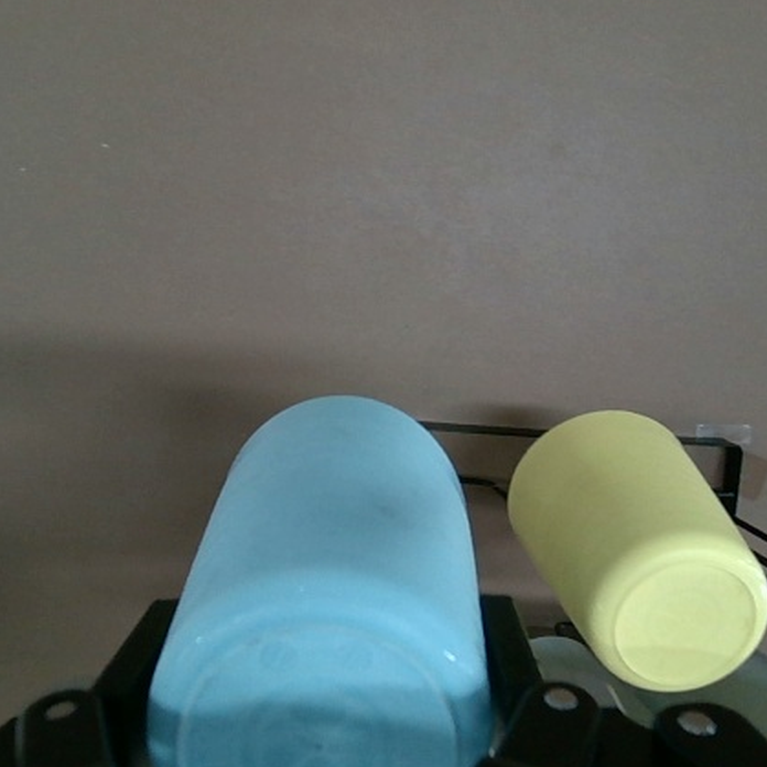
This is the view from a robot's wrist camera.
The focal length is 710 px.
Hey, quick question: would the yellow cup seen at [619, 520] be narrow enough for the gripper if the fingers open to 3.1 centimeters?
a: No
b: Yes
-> a
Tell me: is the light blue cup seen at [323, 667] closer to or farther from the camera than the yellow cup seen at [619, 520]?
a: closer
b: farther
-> a
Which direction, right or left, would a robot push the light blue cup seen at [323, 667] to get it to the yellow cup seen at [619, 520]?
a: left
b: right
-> b
